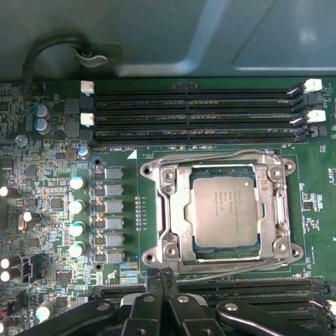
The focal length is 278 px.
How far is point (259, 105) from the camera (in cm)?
18.5
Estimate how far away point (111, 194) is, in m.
0.171
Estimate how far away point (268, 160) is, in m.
0.179
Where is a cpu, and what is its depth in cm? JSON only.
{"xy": [224, 209], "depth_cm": 17.0}
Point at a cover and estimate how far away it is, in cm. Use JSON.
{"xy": [180, 214], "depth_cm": 17.1}
